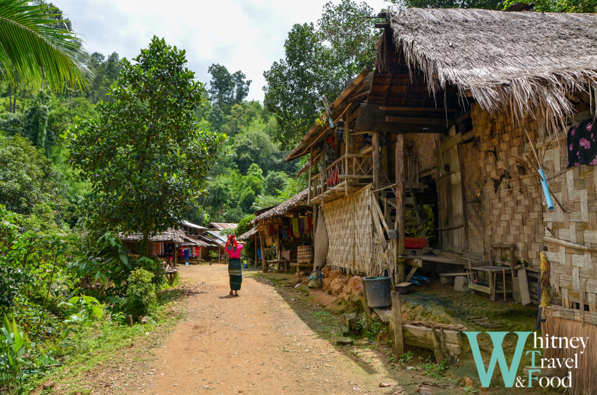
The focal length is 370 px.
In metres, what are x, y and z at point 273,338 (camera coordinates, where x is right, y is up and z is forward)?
(-0.48, -2.70, 7.07)

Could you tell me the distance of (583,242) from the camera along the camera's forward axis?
3.83 m

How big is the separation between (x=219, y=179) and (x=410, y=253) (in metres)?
39.4

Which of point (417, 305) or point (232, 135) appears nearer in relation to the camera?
point (417, 305)

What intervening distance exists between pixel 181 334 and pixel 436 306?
4879 mm

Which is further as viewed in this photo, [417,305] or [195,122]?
[195,122]

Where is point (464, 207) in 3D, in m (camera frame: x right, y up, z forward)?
(3.57, -0.22, 7.93)

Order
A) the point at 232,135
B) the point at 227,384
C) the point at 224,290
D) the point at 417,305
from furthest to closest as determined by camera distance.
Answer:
1. the point at 232,135
2. the point at 224,290
3. the point at 417,305
4. the point at 227,384

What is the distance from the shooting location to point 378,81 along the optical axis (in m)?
7.17

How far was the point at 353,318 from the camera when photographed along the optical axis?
7.16 metres

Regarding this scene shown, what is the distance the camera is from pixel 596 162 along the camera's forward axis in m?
3.71

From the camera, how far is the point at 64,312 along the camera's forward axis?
18.3 ft

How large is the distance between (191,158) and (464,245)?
29.4 ft

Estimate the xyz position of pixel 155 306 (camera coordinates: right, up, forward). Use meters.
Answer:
(-3.73, -2.83, 9.61)

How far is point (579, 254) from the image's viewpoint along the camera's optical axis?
3.87 m

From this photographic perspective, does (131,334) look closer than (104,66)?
Yes

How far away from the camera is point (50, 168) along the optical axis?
2033 centimetres

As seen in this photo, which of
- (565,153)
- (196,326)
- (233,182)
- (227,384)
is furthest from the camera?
(233,182)

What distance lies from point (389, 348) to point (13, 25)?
650cm

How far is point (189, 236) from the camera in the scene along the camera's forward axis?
3559 centimetres

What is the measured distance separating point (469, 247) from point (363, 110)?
11.9ft

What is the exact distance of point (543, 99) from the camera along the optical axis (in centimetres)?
397

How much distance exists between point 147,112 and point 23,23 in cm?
810
